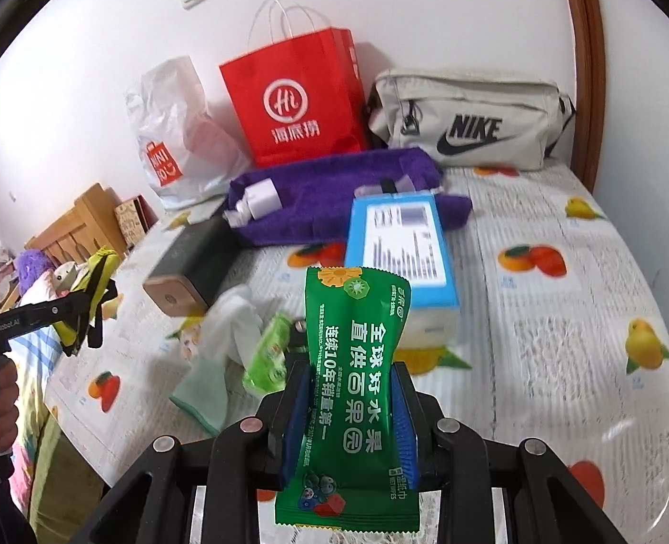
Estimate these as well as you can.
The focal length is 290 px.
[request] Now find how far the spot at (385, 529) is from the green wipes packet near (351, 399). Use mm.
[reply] Roughly 53 mm
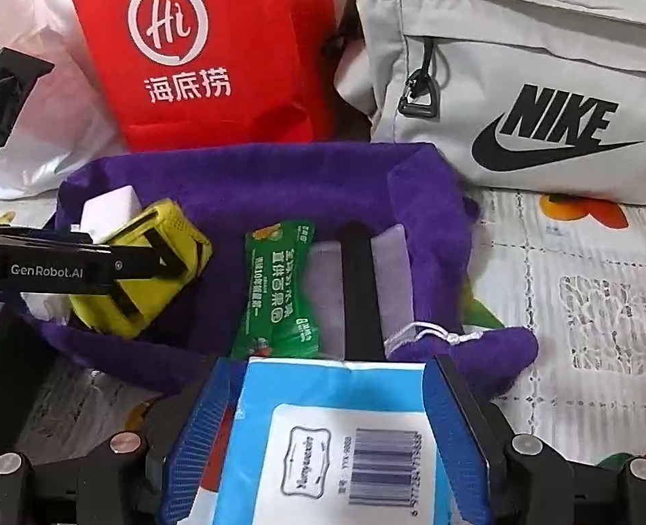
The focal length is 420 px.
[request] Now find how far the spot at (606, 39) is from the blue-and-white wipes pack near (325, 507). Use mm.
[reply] Roughly 354 mm
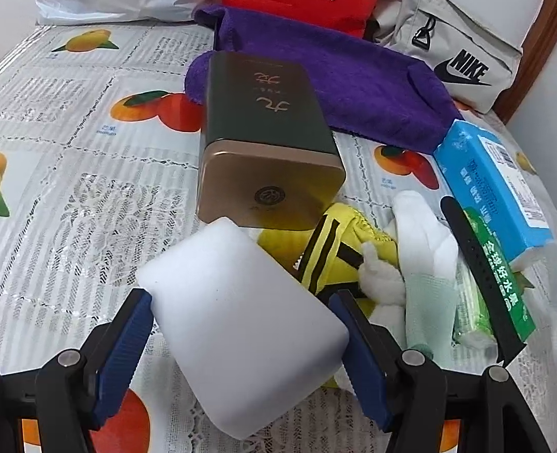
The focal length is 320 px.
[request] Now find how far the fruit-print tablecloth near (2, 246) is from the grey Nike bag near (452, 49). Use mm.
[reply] Roughly 629 mm
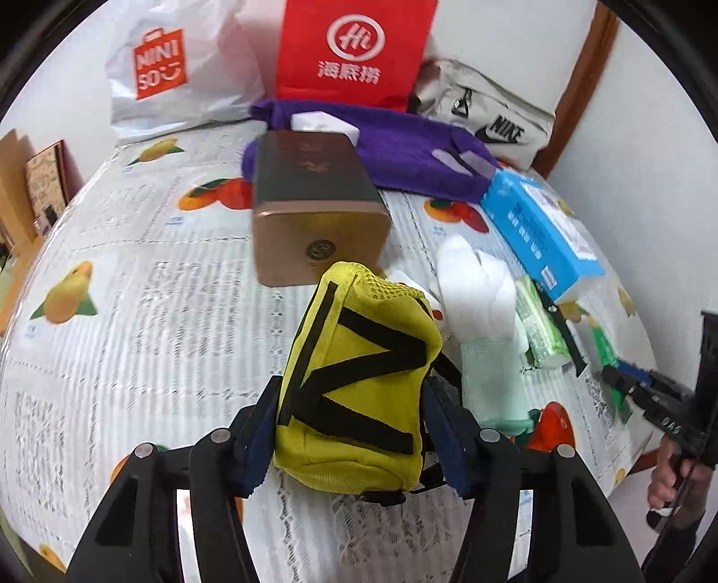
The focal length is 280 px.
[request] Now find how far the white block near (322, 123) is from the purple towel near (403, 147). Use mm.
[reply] Roughly 131 mm
